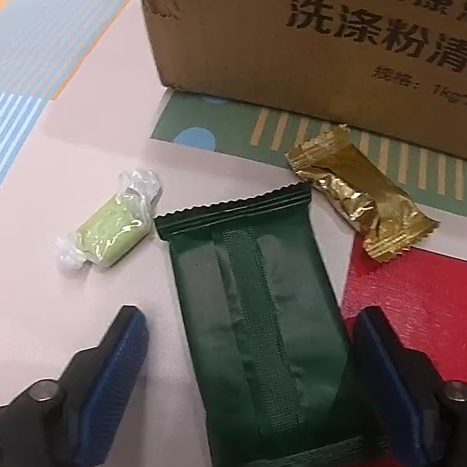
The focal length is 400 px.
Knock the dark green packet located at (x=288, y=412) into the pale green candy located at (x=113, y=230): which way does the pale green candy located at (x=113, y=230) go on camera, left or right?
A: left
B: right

A

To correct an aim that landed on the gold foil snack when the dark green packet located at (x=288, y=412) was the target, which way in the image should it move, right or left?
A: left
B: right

A

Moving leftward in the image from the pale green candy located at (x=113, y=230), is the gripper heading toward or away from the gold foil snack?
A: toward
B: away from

B

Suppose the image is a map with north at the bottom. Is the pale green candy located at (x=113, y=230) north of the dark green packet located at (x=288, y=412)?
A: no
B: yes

A

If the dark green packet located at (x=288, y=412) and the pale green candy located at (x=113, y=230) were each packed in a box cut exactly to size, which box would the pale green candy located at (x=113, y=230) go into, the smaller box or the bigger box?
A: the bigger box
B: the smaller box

B

